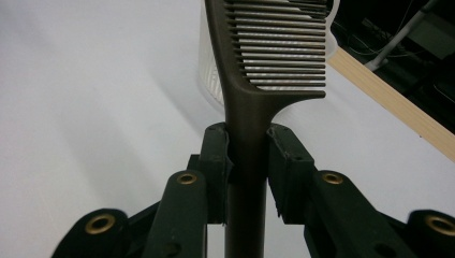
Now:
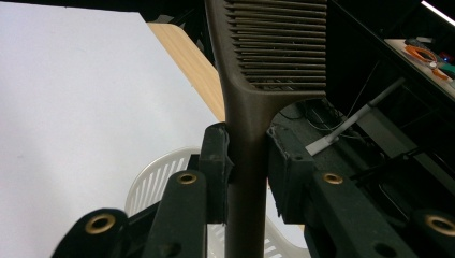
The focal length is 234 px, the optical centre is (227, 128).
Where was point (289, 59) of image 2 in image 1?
moved
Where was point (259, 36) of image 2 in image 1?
moved
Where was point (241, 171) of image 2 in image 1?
on the gripper
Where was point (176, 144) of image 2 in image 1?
hidden
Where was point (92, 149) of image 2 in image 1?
[164, 24]
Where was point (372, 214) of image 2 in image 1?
on the gripper
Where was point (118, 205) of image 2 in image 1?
[191, 53]
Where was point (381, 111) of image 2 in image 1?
[437, 15]
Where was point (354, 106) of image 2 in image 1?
[404, 19]
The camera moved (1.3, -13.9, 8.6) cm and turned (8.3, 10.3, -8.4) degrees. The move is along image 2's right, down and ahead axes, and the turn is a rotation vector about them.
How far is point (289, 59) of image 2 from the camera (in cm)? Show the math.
In image 1: it moved, so can't triangulate
Depth ≈ 9.4 cm
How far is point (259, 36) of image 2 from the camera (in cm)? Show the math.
In image 1: it moved, so can't triangulate
Depth ≈ 9.1 cm
